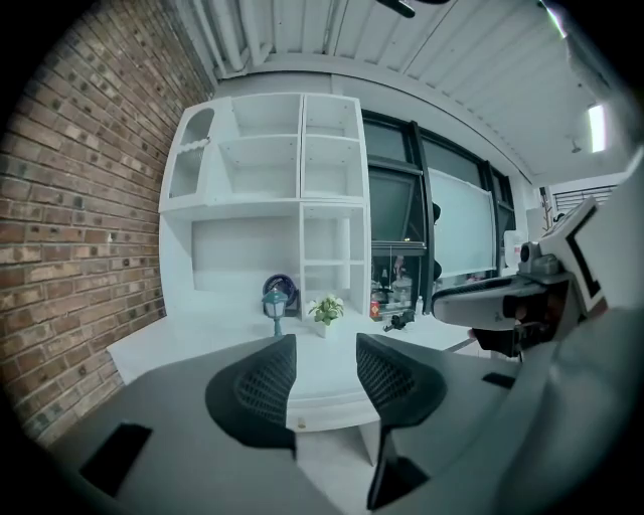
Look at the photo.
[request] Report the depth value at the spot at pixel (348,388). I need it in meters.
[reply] approximately 0.28m
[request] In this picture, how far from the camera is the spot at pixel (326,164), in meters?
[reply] approximately 0.82m
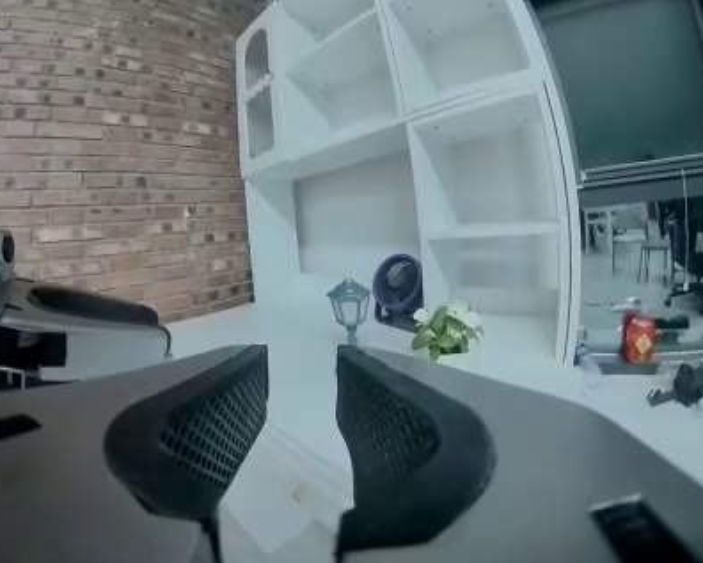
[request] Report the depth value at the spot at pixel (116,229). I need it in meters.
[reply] approximately 0.70m
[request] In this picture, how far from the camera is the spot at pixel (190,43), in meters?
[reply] approximately 0.74m
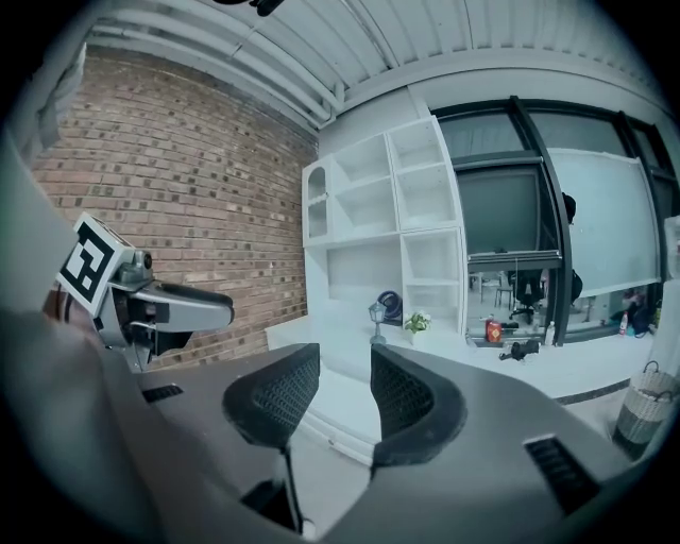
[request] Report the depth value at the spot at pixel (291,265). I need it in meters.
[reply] approximately 1.24m
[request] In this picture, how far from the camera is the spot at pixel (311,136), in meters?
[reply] approximately 1.46m
